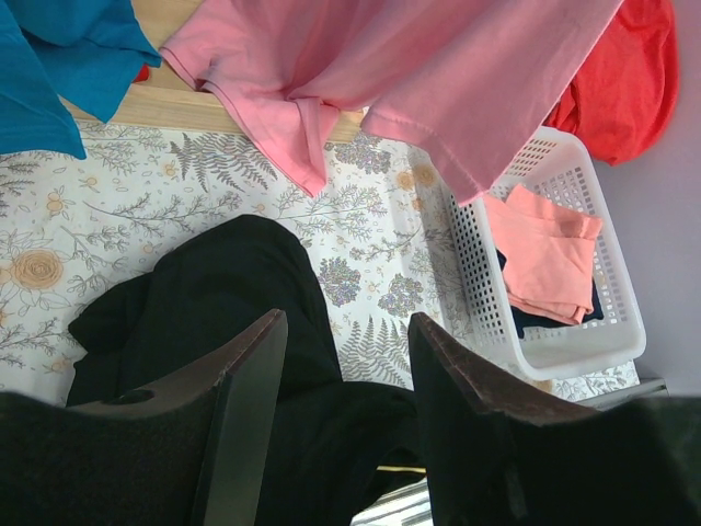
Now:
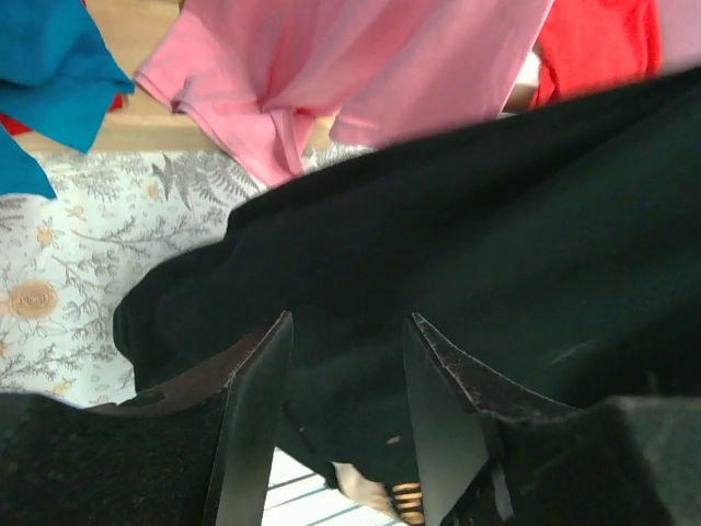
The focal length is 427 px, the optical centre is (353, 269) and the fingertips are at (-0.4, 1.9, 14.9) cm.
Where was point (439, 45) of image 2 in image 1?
[492, 41]
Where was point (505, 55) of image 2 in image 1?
[562, 56]
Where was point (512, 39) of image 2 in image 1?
[571, 40]
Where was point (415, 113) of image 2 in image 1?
[455, 111]
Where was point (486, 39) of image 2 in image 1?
[545, 38]
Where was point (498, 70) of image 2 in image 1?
[552, 72]
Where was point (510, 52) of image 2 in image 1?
[568, 53]
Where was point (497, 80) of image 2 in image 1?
[549, 83]
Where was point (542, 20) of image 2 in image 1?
[607, 22]
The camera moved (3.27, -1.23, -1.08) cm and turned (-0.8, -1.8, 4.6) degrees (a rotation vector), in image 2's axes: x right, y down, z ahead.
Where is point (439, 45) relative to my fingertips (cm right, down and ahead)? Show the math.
Same point in image 1: (492, 41)
Lens distortion: small
Corrected for the turn = (492, 41) rotated by (0.8, 1.8, -4.6) degrees = (489, 20)
Parallax in x = 489 - 439 = 50 px
Pixels from centre = 489 - 353 = 136 px
Depth = (focal length × move right - pixels from centre × move ahead) / parallax = (427 × 3.27 - 136 × (-1.08)) / 50 = (1396.29 - (-146.88)) / 50 = 1543.17 / 50 = 30.9 cm
Right of the camera ≈ 6.4 cm
Down from the camera ≈ -16.3 cm
From the fingertips = (right, down, depth) - fingertips = (6.4, -16.3, 30.9) - (-0.4, 1.9, 14.9) = (6.8, -18.2, 16.0) cm
Is that point where the fingertips would close? no
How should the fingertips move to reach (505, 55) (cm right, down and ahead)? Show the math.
Same point in image 1: (562, 56)
Lens distortion: small
Corrected for the turn = (562, 56) rotated by (0.8, 1.8, -4.6) degrees = (562, 28)
Parallax in x = 562 - 505 = 57 px
Pixels from centre = 562 - 353 = 209 px
Depth = (focal length × move right - pixels from centre × move ahead) / parallax = (427 × 3.27 - 209 × (-1.08)) / 57 = (1396.29 - (-225.72)) / 57 = 1622.01 / 57 = 28.5 cm
Right of the camera ≈ 10.3 cm
Down from the camera ≈ -14.4 cm
From the fingertips = (right, down, depth) - fingertips = (10.3, -14.4, 28.5) - (-0.4, 1.9, 14.9) = (10.7, -16.3, 13.6) cm
Is that point where the fingertips would close? no
